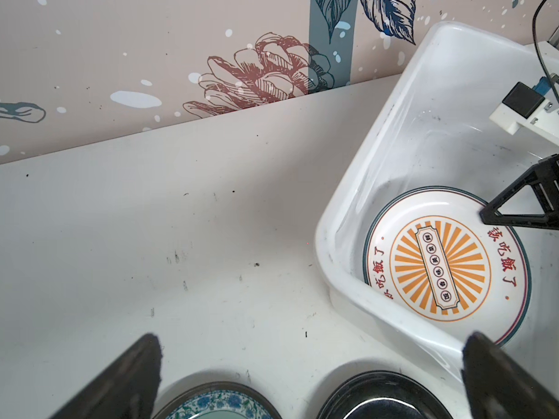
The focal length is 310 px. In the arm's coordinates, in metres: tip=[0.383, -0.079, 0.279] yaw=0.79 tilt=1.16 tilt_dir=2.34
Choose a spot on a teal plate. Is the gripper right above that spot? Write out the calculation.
Teal plate: pixel (219, 418)
Going straight down, the gripper lands at: (292, 413)
Offset right in the image ≈ -0.069 m
Offset up in the image ≈ -0.004 m
Image right, in the arm's axes = (cos(yaw), sin(yaw)) = (cos(0.79), sin(0.79)) = (0.704, 0.710)
Image up, in the arm's axes = (-sin(yaw), cos(yaw)) = (-0.710, 0.704)
Move = offset right * image right + offset up * image up = -0.069 * (0.704, 0.710) + (-0.004) * (-0.710, 0.704) = (-0.046, -0.052) m
Target = tip + move = (0.383, -0.079) + (-0.046, -0.052) = (0.337, -0.131) m
Length of the move = sqrt((-0.046)^2 + (-0.052)^2) = 0.069 m
Lined up (within 0.02 m)? 0.069 >= 0.02, so no
